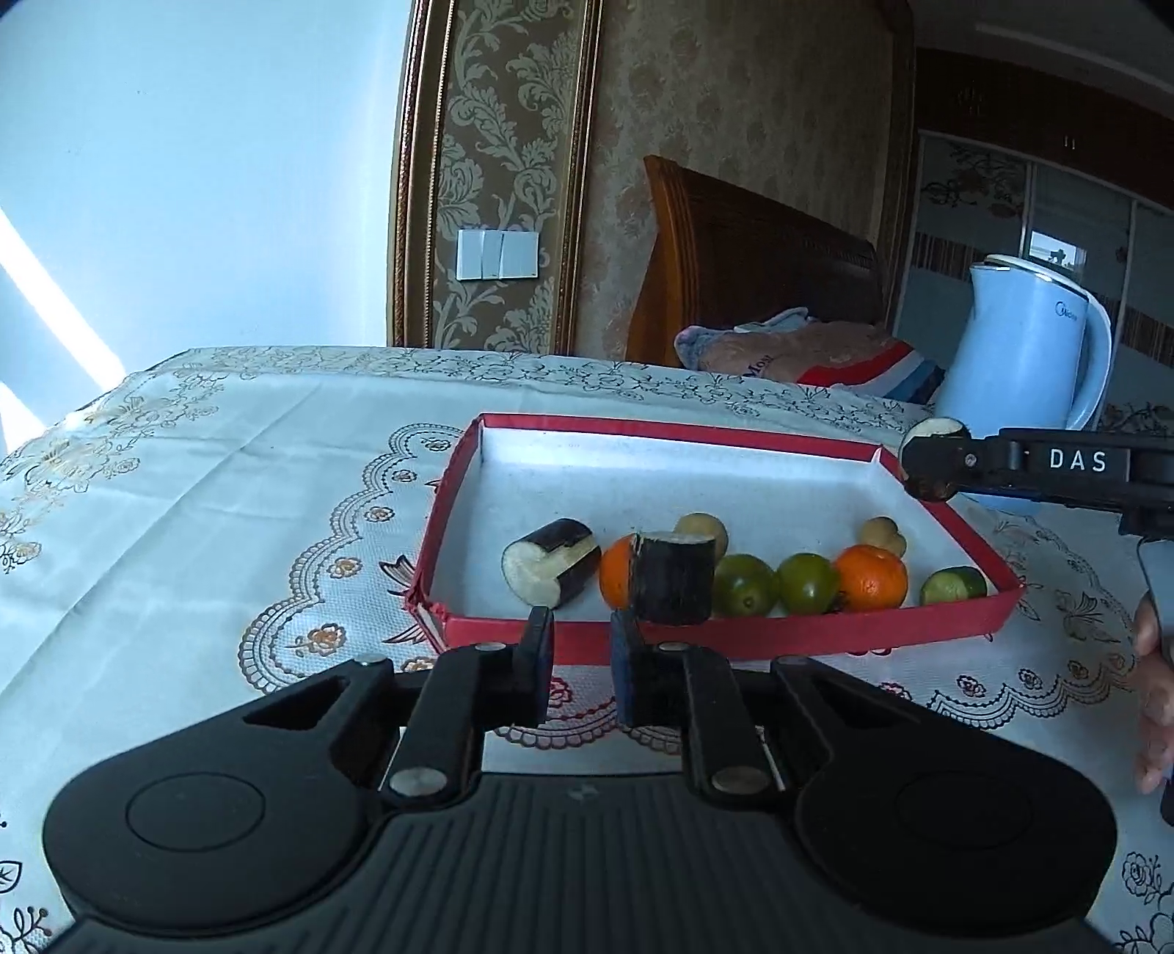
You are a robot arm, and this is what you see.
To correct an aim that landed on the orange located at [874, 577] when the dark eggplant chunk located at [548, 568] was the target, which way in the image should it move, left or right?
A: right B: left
B

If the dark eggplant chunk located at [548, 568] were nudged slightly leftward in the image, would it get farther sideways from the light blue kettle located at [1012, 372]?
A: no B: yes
B

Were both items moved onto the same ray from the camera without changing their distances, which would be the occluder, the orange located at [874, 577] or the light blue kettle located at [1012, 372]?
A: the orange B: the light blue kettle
A

